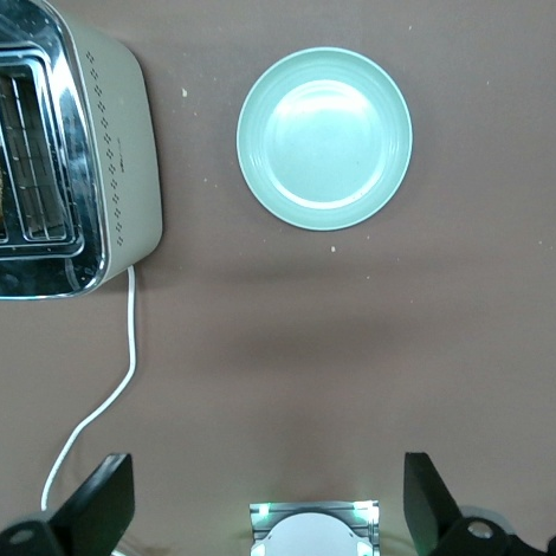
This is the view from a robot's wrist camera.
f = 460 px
Annotating this image, I draw a line starting at the toaster at (120, 153) and ending at the gripper. Does it head left or right? Answer in JSON.
Answer:
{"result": "right"}
Which half, bottom or top, does the toaster at (120, 153) occupy after the frame is given a three-quarter turn anticlockwise? Answer in JSON.
Answer:
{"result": "top"}
